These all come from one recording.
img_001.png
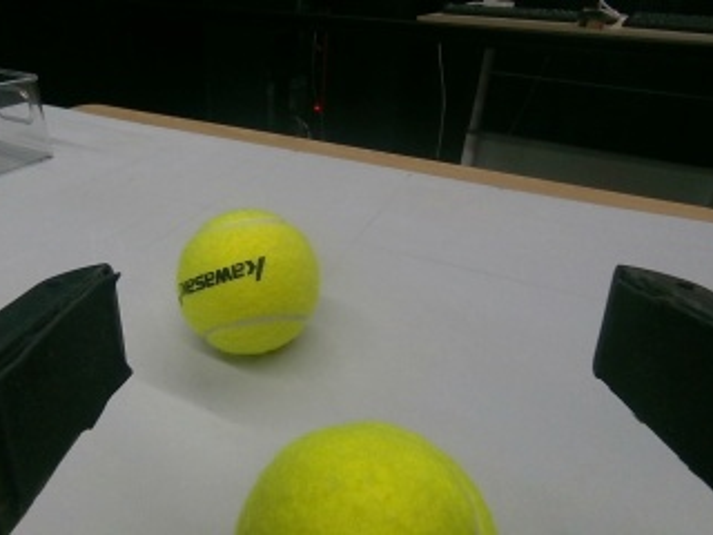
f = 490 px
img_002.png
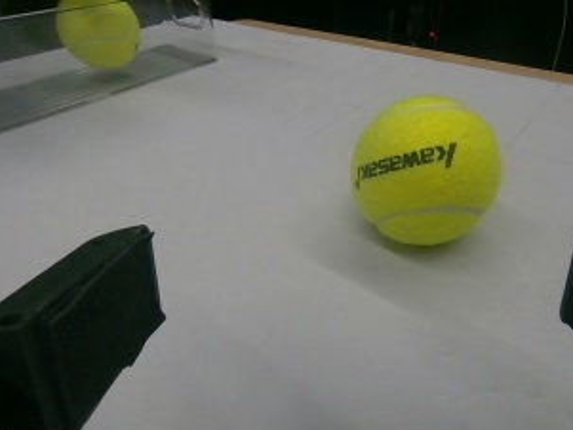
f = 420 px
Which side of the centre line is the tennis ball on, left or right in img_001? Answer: left
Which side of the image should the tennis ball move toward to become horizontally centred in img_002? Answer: left
